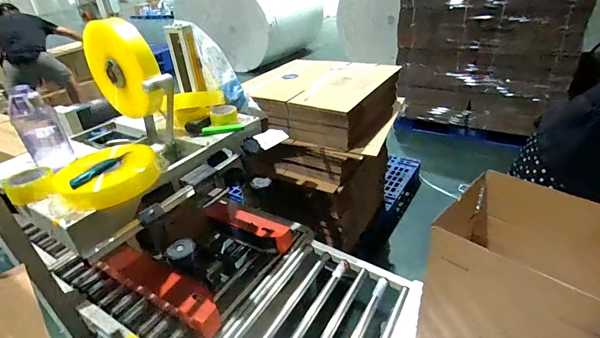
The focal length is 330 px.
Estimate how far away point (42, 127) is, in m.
0.836
